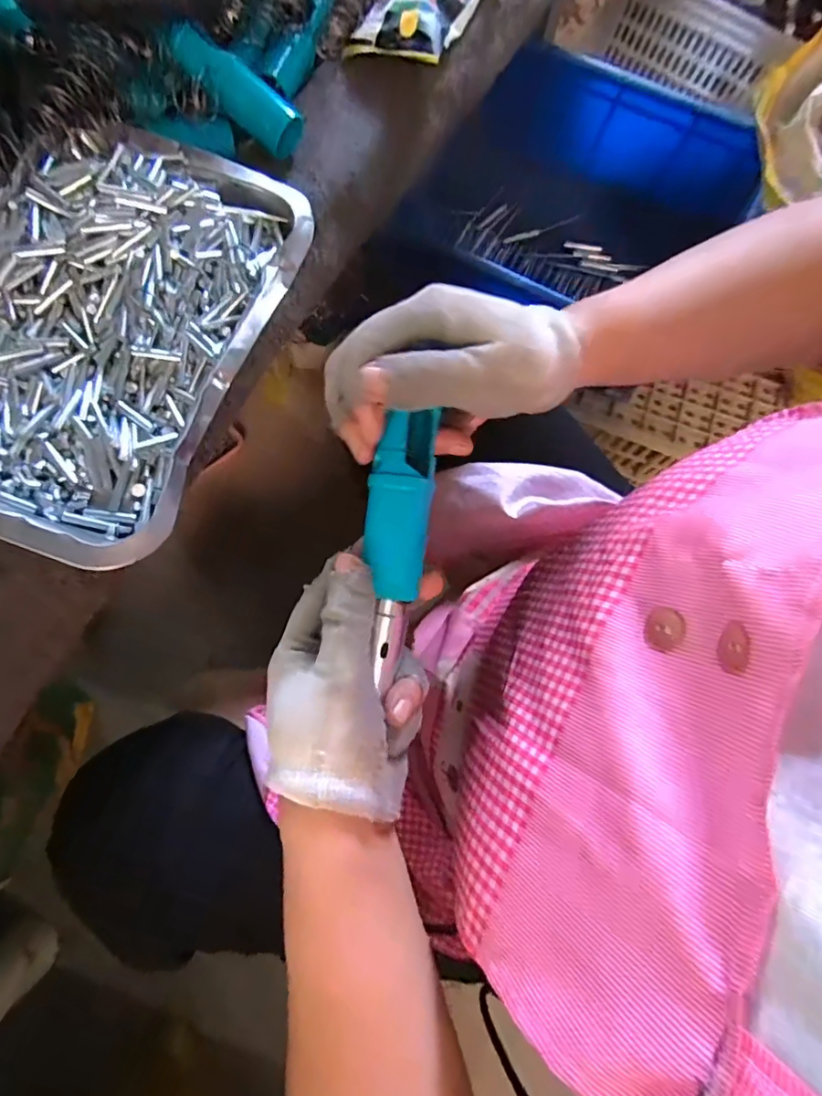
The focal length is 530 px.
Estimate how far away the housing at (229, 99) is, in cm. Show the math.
Edge pixels: (169, 30), (297, 144)
Actual size ≈ 11.2 cm
Size in pixels = √((297 − 169)² + (144 − 30)²) = 171 px
Distance = focal length × actual size / size in pixels = 530 × 11.2 / 171 = 34.7 cm
